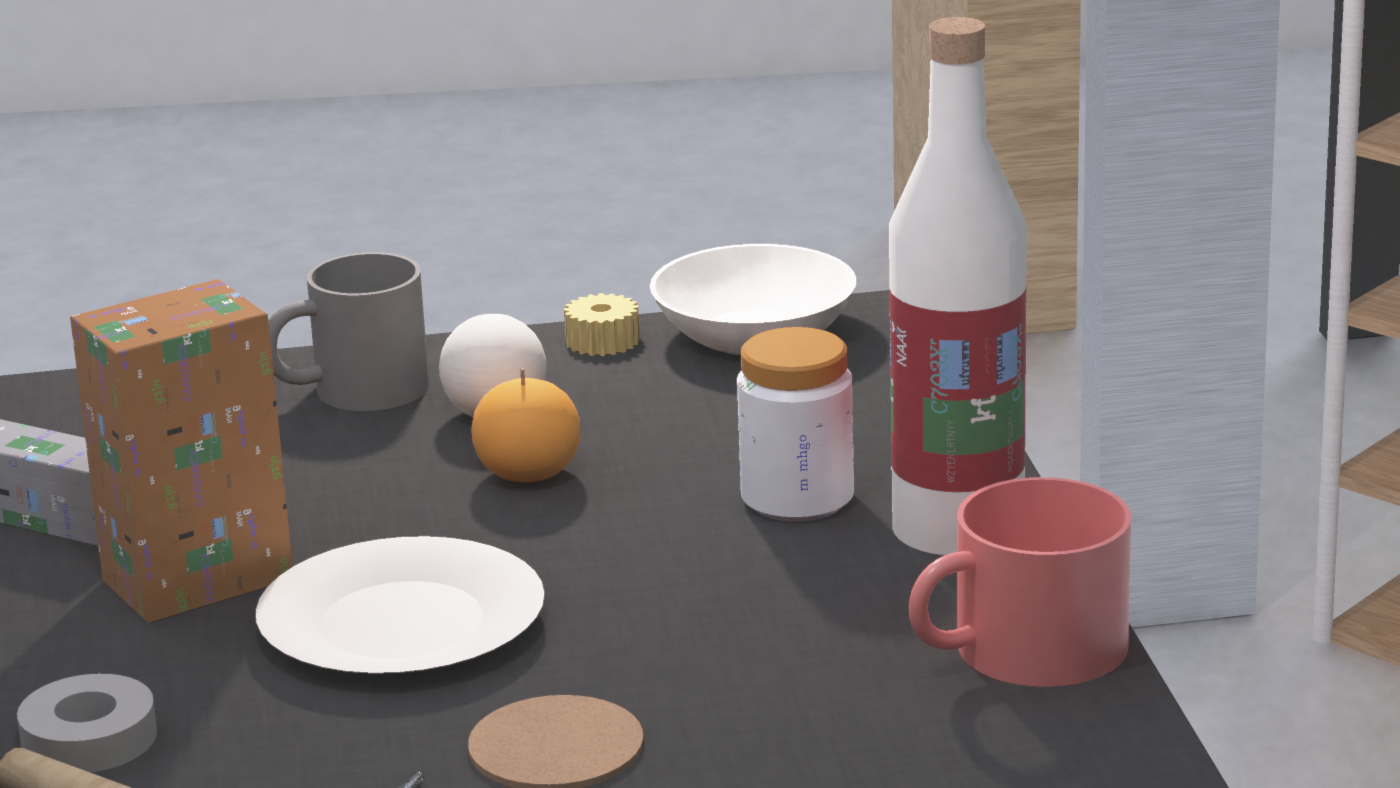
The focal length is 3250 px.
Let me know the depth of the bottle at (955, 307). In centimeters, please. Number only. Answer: 178
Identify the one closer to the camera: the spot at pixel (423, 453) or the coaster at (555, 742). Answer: coaster at (555, 742)
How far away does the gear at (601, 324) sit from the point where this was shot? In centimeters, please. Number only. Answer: 210
